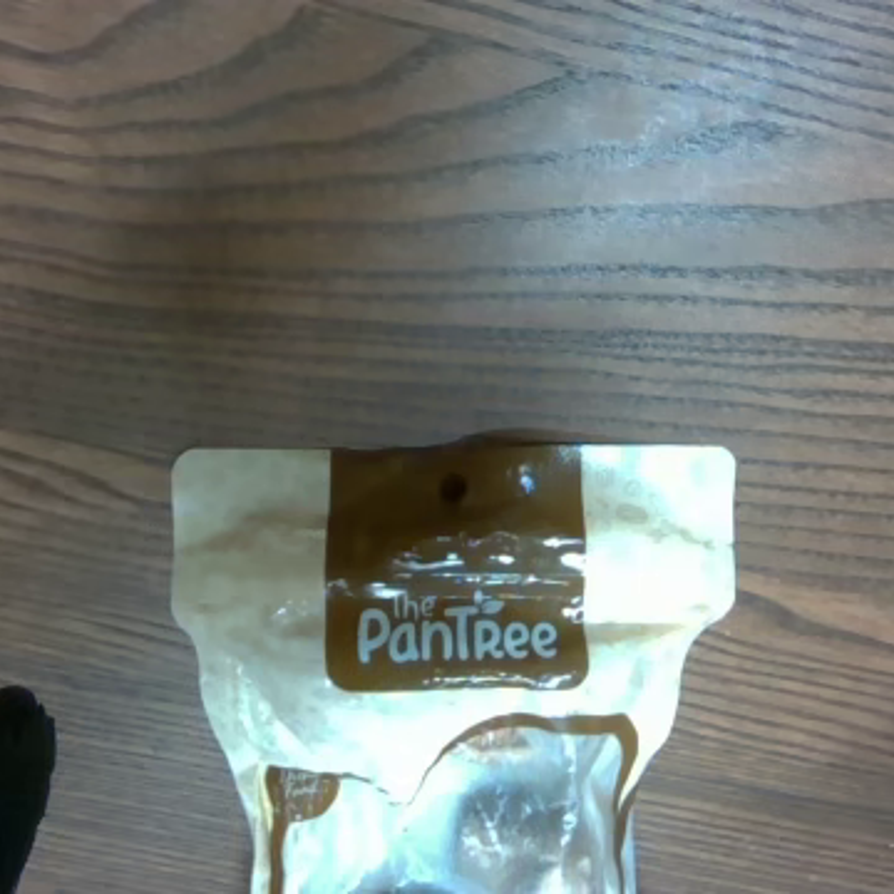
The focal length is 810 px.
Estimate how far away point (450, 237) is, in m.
0.208
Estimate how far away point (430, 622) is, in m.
0.215
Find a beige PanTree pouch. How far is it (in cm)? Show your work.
Location: (448, 599)
Endpoints: (202, 668), (681, 668)
Span in pixels = 681 - 202 = 479 px
Real span ≈ 13.7 cm
Depth = focal length × real span / span in pixels = 810 × 13.7 / 479 = 23.2 cm
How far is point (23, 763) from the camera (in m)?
0.090
